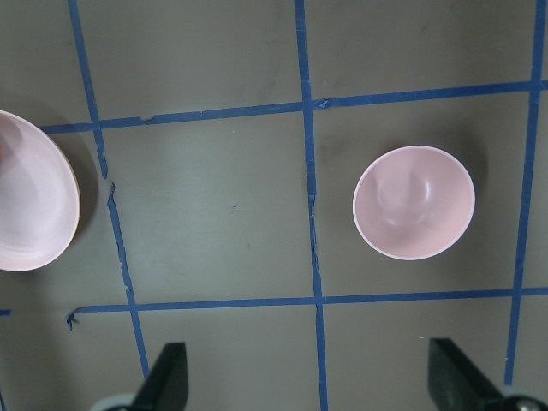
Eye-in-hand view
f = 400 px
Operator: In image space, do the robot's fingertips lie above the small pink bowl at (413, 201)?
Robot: No
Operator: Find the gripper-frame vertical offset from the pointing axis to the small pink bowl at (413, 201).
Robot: Up: 3.4 centimetres
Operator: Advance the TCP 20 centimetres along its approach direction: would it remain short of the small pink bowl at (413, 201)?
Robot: Yes
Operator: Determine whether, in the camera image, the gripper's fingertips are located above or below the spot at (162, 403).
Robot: Above
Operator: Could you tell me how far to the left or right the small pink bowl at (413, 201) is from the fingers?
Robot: Right: 14.0 centimetres
